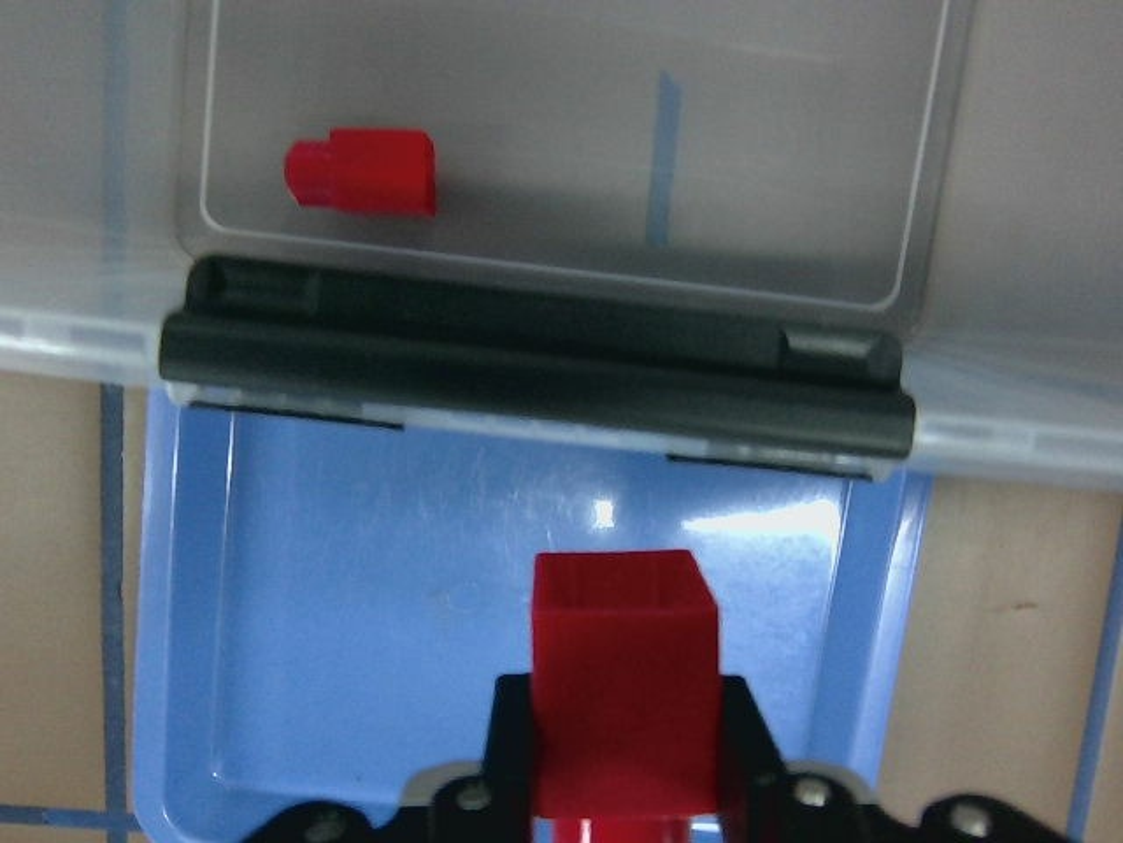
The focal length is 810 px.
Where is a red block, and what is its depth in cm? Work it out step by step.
Position in the image: (625, 684)
Edges: (532, 691), (718, 686)
Span in the image = √((718 − 532)² + (691 − 686)²) = 186 px
Physical span ≈ 3.2 cm
Distance = focal length × physical span / span in the image = 810 × 3.2 / 186 = 13.9 cm
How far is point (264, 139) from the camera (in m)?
0.34
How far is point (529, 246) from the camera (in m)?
0.35
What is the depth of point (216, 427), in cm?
34.4
